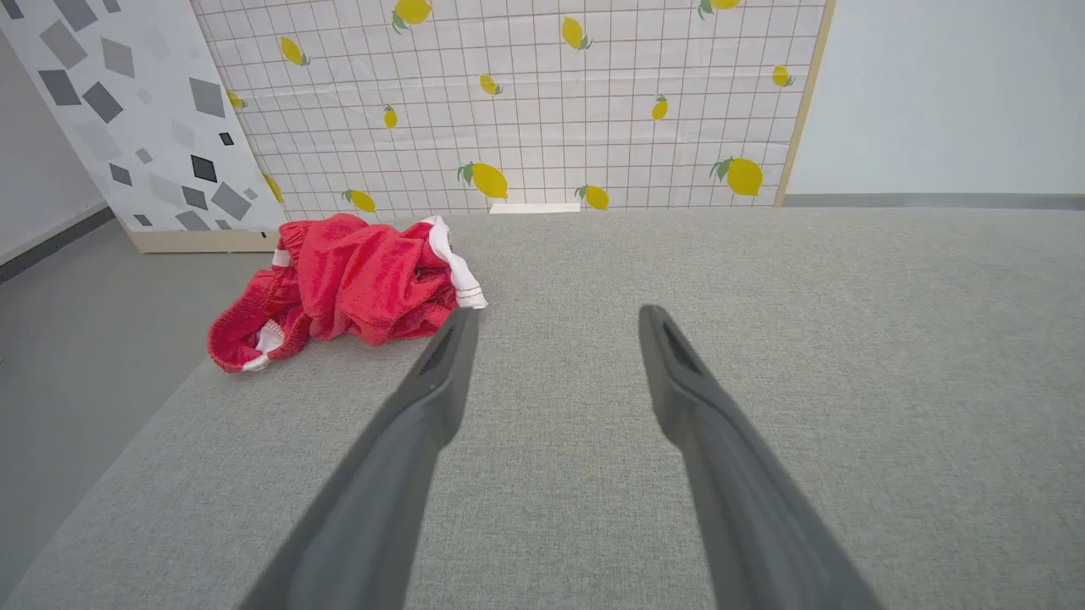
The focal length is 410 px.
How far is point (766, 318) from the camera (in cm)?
30.8
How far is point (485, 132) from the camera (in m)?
0.921
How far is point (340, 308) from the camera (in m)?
0.283
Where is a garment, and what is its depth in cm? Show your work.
Pixel: (367, 280)
Endpoints: (232, 304), (462, 258)
Apparent span = sqrt((462 - 232)^2 + (304 - 258)^2) = 235 px
Actual span: about 17.3 cm
Distance from the camera = focal length * actual span / apparent span = 410 * 17.3 / 235 = 30.2 cm
